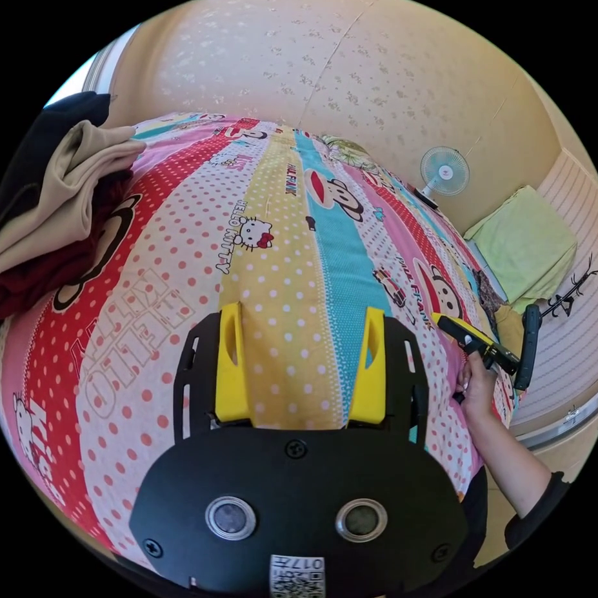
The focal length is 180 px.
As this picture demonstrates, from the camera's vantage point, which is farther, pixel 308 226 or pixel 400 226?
pixel 400 226

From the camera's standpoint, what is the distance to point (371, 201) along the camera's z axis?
56.8cm

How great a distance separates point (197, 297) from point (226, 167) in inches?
14.29

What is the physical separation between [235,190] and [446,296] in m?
0.575

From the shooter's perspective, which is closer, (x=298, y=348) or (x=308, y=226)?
(x=298, y=348)

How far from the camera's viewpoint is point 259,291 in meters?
0.211

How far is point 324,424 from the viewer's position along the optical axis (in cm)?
15.0

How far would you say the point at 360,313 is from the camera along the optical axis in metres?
0.252

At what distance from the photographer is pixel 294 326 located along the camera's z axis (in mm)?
202

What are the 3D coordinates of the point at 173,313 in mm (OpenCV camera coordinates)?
(-126, 13, 157)

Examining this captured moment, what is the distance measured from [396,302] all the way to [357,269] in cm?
9.5

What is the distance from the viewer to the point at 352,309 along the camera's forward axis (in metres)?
0.250

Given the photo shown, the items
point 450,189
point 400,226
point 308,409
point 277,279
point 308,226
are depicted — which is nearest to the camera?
point 308,409

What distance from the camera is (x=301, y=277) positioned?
0.809ft

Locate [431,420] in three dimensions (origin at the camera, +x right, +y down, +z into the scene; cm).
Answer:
(19.6, 18.0, 18.7)

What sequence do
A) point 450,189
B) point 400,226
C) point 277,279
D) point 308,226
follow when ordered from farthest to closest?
point 450,189 > point 400,226 > point 308,226 > point 277,279

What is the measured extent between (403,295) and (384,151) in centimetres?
155.6

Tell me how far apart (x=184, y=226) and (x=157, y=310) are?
0.134 m

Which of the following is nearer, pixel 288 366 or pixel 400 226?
pixel 288 366

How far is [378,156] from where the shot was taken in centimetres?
117.3

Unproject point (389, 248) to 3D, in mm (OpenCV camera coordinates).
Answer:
(228, -131, 415)

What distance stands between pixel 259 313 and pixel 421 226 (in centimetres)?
78.8

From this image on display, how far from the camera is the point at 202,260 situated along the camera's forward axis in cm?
20.2
